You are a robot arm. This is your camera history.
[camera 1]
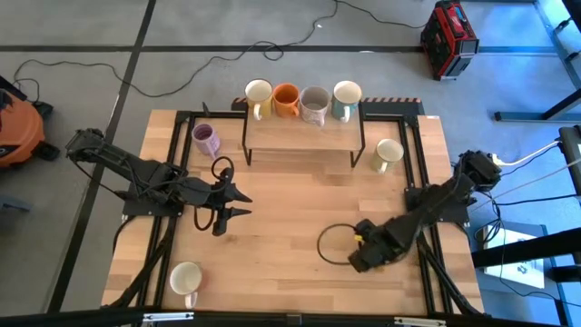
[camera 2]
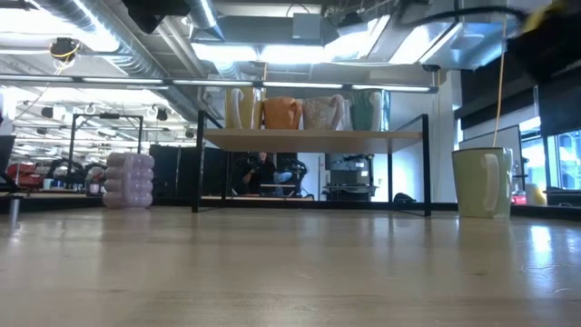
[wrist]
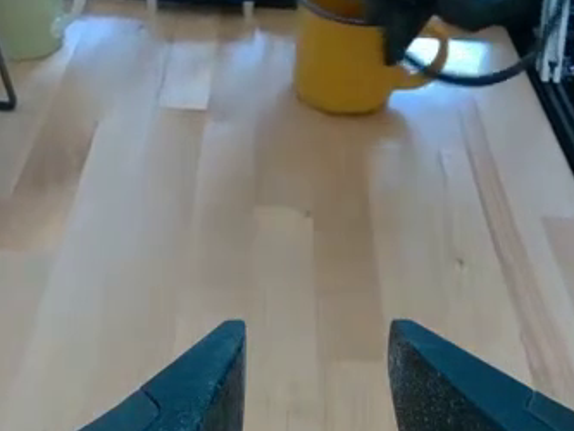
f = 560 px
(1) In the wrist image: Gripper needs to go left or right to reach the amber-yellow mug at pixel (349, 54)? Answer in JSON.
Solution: {"estimate": "right"}
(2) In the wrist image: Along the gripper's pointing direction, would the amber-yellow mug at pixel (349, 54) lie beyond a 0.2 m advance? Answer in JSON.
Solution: {"estimate": true}
